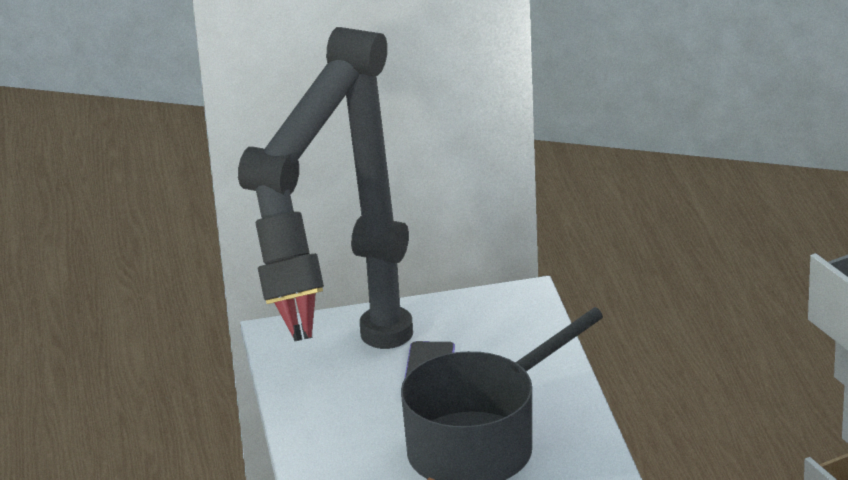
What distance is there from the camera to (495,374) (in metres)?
3.720

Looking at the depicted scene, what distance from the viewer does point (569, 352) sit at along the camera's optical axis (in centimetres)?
390.2

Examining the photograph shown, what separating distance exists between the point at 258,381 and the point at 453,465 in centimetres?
43.9

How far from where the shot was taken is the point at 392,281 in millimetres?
3893

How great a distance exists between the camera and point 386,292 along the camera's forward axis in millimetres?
3898

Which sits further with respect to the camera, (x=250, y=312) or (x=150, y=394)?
(x=150, y=394)

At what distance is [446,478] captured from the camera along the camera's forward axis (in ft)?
11.834

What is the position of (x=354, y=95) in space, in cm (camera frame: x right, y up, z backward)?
(-10.7, 22.2, -368.1)

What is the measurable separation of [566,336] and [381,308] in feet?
1.165

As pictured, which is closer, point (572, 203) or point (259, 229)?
point (259, 229)

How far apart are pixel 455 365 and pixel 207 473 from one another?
1607 mm

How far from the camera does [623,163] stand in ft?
20.564

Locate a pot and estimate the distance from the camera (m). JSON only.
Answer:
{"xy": [473, 402], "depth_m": 3.759}

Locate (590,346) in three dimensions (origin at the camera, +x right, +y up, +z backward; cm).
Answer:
(38.6, -24.7, -555.3)

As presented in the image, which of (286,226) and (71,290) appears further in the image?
(71,290)

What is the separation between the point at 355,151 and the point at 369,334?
343 mm

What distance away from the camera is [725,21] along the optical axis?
19.863 feet

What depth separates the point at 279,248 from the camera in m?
3.634
